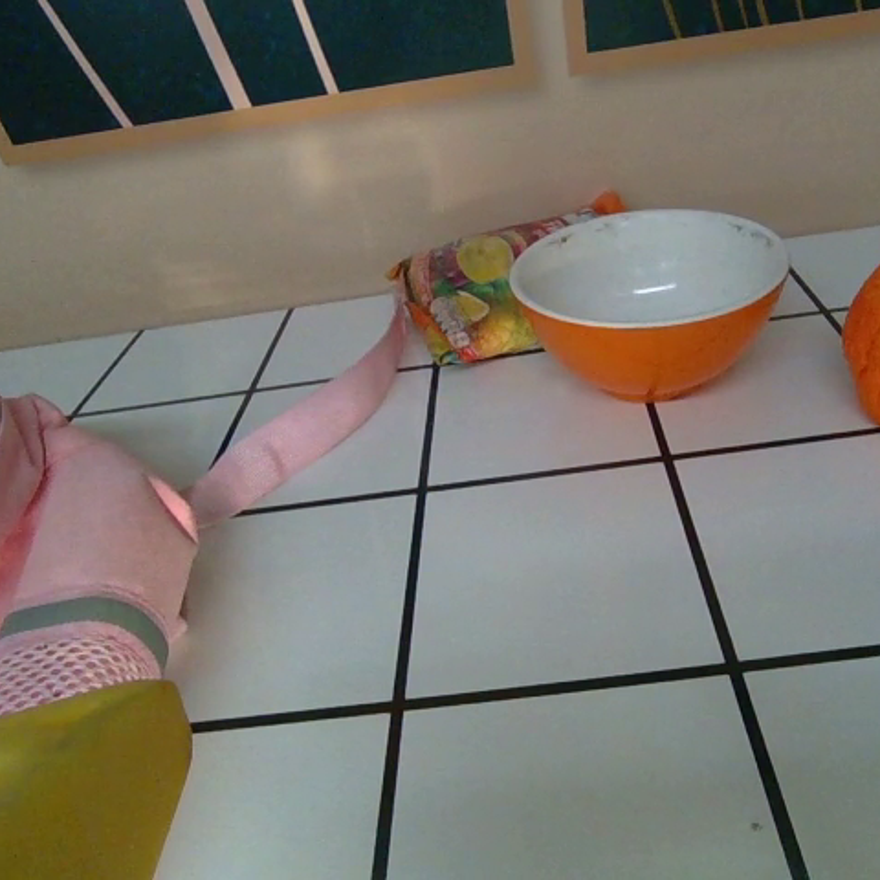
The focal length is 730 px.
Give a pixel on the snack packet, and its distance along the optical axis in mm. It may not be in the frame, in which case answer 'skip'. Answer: (468, 294), 375 mm
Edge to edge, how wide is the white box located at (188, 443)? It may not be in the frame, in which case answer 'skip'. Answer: skip
